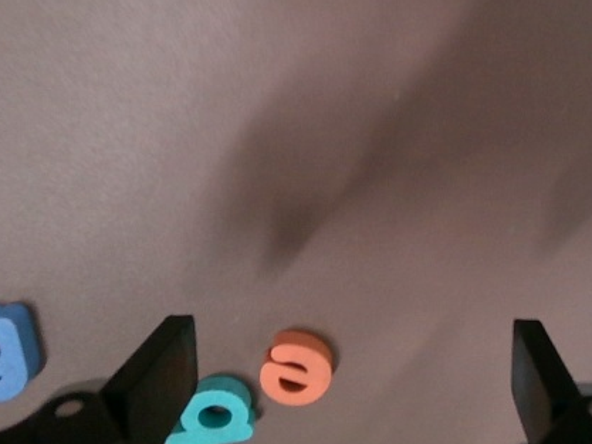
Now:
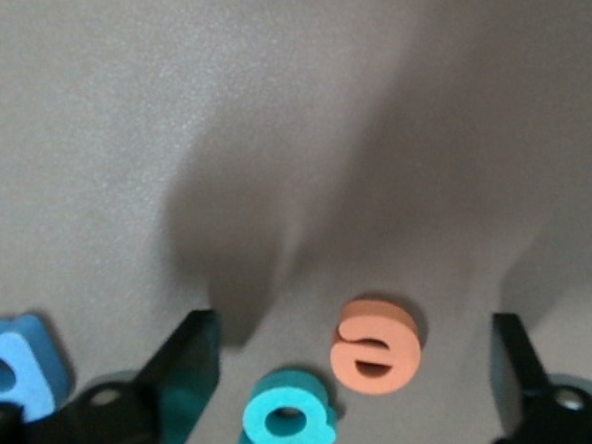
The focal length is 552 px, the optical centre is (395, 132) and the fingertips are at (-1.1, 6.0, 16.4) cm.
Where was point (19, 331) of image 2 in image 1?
[9, 317]
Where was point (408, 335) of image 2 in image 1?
[323, 363]
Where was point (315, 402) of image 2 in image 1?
[242, 404]
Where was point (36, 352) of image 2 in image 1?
[20, 335]
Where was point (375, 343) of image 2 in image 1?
[297, 367]
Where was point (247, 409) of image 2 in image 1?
[186, 403]
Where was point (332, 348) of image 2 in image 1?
[263, 365]
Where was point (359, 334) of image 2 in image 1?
[286, 357]
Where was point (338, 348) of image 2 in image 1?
[267, 366]
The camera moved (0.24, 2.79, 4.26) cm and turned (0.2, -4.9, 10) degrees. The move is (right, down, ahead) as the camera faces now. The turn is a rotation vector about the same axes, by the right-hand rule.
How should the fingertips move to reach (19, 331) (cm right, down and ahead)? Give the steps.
In image 1: (9, 317)
Lens distortion: small
With the camera's turn undone = (9, 317) rotated by (-0.2, 4.9, -10) degrees = (110, 367)
Disparity in x = 110 - 19 = 91 px
Pixels from centre = 110 - 395 = -285 px
Depth = (focal length · move right - pixels from centre · move ahead) / disparity = (552 · 0.24 - (-285) · 4.26) / 91 = (132.48 - (-1214.1)) / 91 = 1346.58 / 91 = 14.8 cm
Right of the camera ≈ -10.3 cm
Down from the camera ≈ 5.4 cm
From the fingertips = (right, down, depth) - fingertips = (-10.3, 5.4, 14.8) - (-1.1, 6.0, 16.4) = (-9.2, -0.6, -1.6) cm
Between the fingers? no
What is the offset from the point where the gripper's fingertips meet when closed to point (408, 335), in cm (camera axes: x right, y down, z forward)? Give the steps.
In image 1: (323, 363)
Lens distortion: small
With the camera's turn undone = (323, 363) rotated by (-0.2, 4.9, -10) degrees = (411, 369)
Disparity in y = 369 - 335 = 34 px
Pixels from centre = 369 - 132 = 237 px
Depth = (focal length · move down - pixels from centre · move ahead) / disparity = (552 · 2.79 - 237 · 4.26) / 34 = (1540.08 - 1009.62) / 34 = 530.46 / 34 = 15.6 cm
Right of the camera = (x - centre x) · depth / focal length = (408 - 395) · 15.6 / 552 = 0.4 cm
Down from the camera = (y - centre y) · depth / focal length = (335 - 132) · 15.6 / 552 = 5.7 cm
From the fingertips = (right, down, depth) - fingertips = (0.4, 5.7, 15.6) - (-1.1, 6.0, 16.4) = (1.5, -0.3, -0.8) cm
Between the fingers? yes
